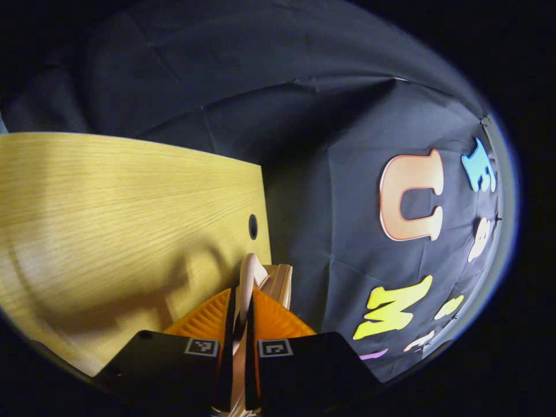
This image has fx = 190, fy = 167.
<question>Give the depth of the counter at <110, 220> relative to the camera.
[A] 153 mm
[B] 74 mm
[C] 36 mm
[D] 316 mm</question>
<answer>[B] 74 mm</answer>
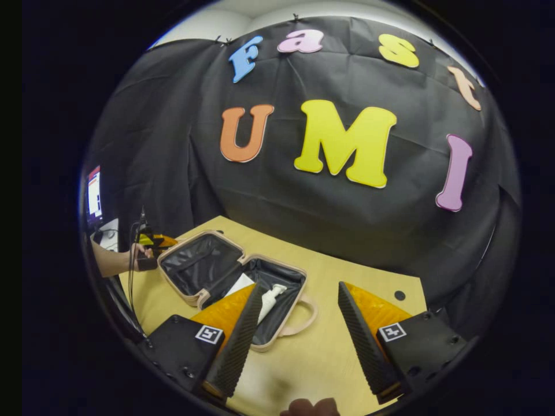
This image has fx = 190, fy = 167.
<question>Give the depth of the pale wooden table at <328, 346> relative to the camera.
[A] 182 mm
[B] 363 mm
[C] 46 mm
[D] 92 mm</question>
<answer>[B] 363 mm</answer>
